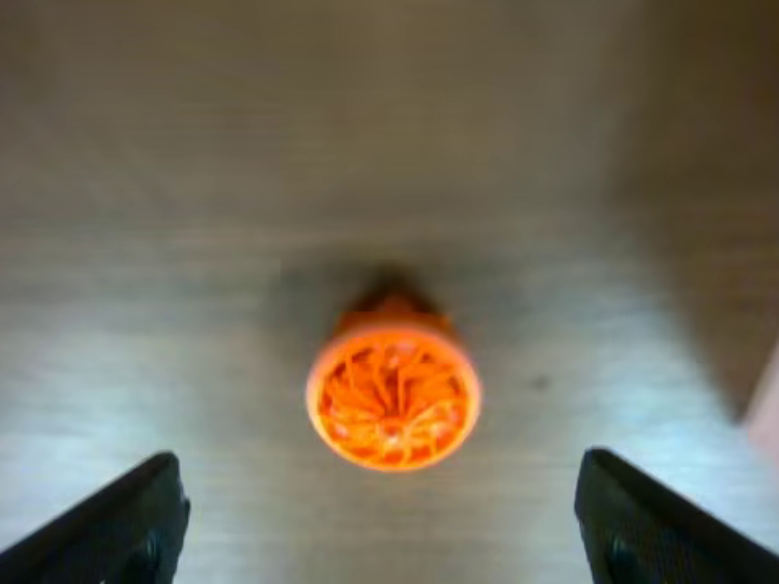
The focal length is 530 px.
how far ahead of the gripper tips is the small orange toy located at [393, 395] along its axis About 51mm
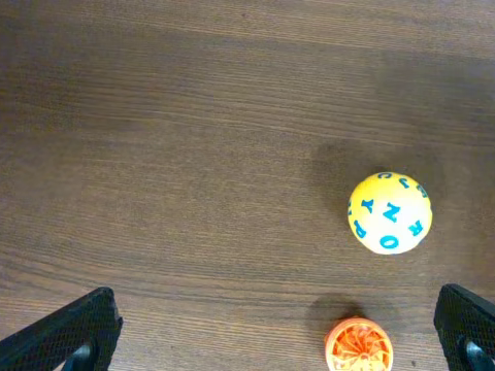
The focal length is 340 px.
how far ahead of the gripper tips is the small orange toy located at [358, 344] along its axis About 107mm
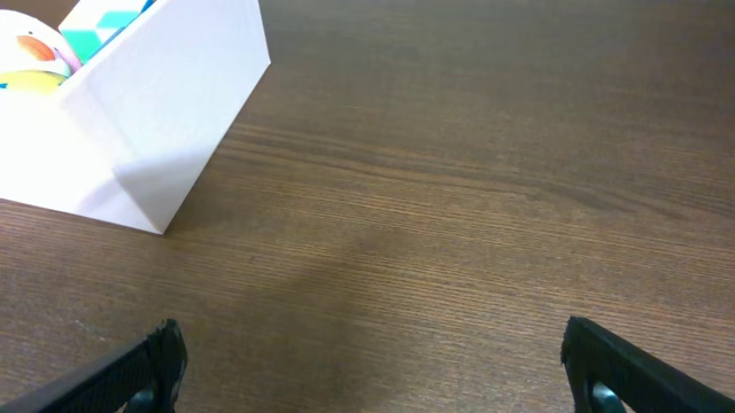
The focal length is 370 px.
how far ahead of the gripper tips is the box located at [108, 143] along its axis About 96mm
